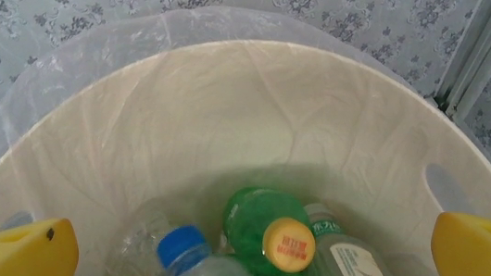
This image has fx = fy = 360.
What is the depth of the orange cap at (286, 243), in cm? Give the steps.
True size ≈ 3.3 cm
Edges: (266, 229), (311, 260)
Apparent size = √((311 − 266)² + (260 − 229)²) = 55 px
Distance = focal length × true size / apparent size = 360 × 3.3 / 55 = 21.6 cm
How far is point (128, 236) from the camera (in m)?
0.271
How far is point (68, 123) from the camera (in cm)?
21.6
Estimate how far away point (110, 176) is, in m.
0.259
